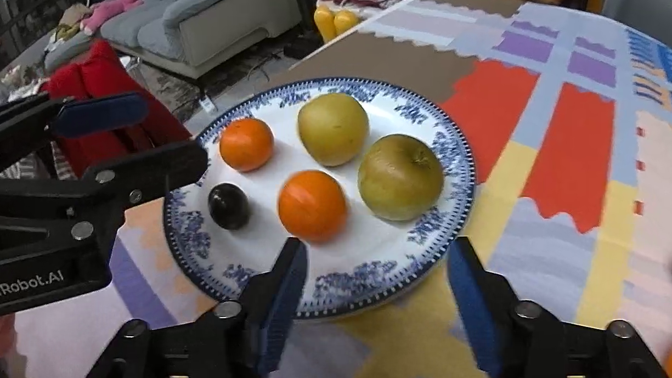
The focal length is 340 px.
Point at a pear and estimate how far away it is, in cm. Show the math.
Pixel: (333, 130)
Edges: (316, 96), (352, 160)
Size in pixels = √((352 − 316)² + (160 − 96)²) = 73 px
Real size ≈ 4.8 cm
Depth = focal length × real size ÷ size in pixels = 340 × 4.8 ÷ 73 = 22.4 cm
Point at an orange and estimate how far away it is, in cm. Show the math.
Pixel: (246, 145)
Edges: (246, 118), (246, 173)
Size in pixels = 173 − 118 = 55 px
Real size ≈ 3.8 cm
Depth = focal length × real size ÷ size in pixels = 340 × 3.8 ÷ 55 = 23.5 cm
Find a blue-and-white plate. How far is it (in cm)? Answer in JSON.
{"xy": [443, 127], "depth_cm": 24.4}
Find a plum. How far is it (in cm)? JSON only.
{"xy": [229, 206], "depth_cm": 18.9}
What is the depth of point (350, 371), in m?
0.138
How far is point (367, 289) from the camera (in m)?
0.157
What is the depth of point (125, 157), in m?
0.093
